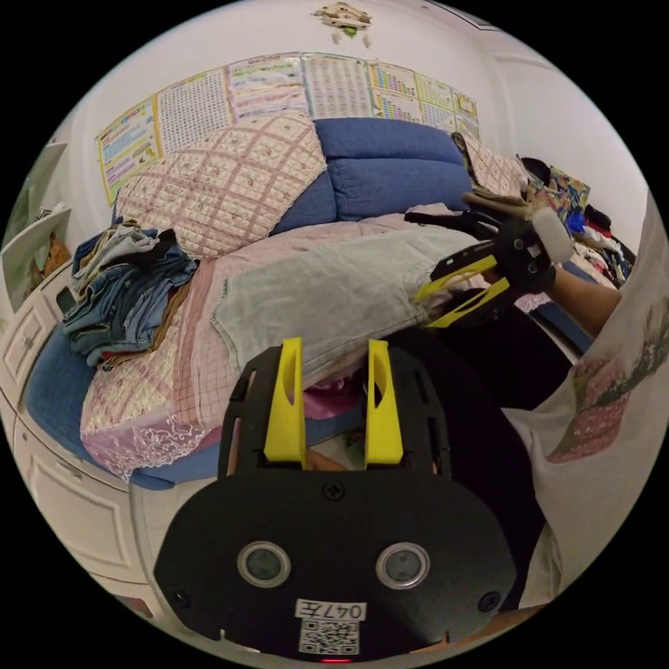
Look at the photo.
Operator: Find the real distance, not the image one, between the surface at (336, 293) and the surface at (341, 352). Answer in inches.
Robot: around 7.6 in
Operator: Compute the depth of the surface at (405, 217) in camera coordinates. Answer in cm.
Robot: around 104.5 cm
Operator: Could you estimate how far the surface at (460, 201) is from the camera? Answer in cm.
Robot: around 117.3 cm
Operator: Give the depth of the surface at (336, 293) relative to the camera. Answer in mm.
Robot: around 514 mm
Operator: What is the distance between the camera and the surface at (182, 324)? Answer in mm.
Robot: around 543 mm
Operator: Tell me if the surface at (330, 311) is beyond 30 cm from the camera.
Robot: yes
